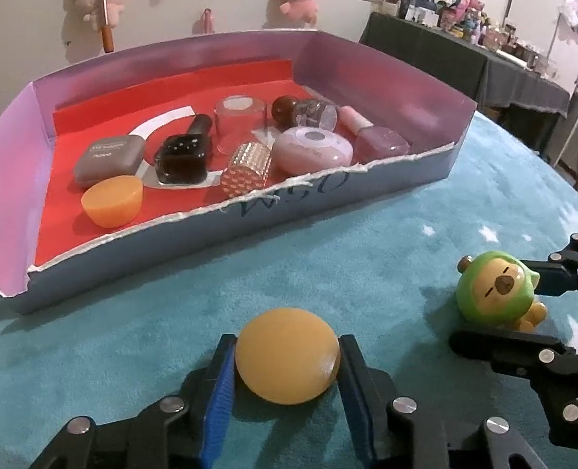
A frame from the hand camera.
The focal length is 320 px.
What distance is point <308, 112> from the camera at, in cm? 22 cm
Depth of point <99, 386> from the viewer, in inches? 4 in
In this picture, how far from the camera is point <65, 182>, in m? 0.19 m
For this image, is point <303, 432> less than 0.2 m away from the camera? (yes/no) yes
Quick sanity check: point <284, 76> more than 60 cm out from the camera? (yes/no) no
